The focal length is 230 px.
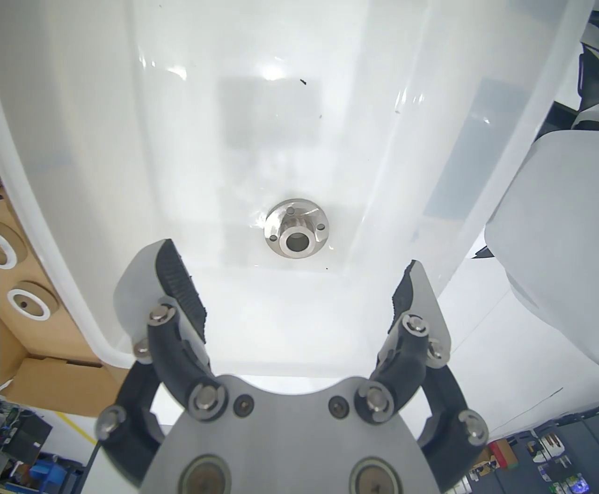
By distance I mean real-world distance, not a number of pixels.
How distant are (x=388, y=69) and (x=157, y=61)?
148 millimetres

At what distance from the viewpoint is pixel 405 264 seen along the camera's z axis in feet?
0.763

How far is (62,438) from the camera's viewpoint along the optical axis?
2.645 metres

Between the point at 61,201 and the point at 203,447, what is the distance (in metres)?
0.198

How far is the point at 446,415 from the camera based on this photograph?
0.214ft

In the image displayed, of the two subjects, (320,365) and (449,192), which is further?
(320,365)

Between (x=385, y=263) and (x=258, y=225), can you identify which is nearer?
(x=258, y=225)

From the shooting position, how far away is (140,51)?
0.419ft

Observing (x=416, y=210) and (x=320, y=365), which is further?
(x=320, y=365)

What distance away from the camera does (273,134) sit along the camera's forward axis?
15.9 centimetres

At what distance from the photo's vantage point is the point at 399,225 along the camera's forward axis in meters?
0.207

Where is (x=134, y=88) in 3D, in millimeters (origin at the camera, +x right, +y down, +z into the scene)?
(-104, -106, 139)

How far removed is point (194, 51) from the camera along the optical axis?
0.130 meters

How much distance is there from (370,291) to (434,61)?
206 mm

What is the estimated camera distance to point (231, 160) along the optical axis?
167 mm

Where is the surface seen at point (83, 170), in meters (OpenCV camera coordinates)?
(-0.165, -0.063, 0.166)

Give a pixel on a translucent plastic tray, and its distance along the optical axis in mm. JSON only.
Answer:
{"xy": [94, 187], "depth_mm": 174}

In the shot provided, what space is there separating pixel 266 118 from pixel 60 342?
1.304 ft
